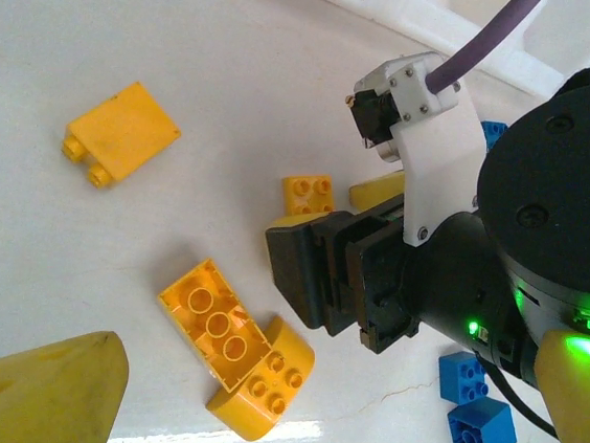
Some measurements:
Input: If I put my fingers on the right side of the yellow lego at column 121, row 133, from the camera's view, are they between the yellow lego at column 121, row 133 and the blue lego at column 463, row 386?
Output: Yes
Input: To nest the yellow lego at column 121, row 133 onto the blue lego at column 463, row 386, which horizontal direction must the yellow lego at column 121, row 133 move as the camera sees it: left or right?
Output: Right
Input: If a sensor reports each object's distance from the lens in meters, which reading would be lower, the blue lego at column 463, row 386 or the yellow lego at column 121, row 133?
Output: The yellow lego
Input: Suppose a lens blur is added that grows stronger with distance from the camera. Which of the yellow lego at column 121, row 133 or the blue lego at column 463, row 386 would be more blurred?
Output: The blue lego
